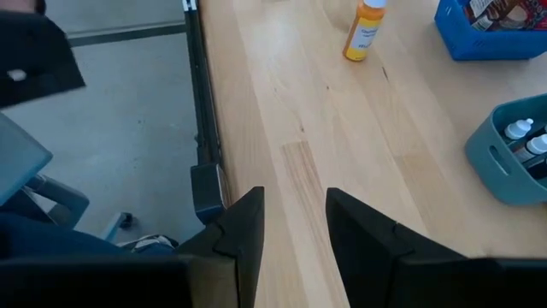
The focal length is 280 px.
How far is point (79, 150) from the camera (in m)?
1.235
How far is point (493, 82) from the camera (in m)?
0.384
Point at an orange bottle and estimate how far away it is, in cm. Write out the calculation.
Position in the image: (369, 16)
Edges: (352, 25), (375, 32)
Apparent size = √((375 − 352)² + (32 − 25)²) = 24 px
Actual size ≈ 3.0 cm
Distance = focal length × actual size ÷ apparent size = 280 × 3.0 ÷ 24 = 35.0 cm
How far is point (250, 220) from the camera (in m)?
0.075
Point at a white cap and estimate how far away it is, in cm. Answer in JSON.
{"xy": [517, 128], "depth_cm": 30.1}
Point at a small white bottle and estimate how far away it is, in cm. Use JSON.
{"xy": [534, 148], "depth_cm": 30.0}
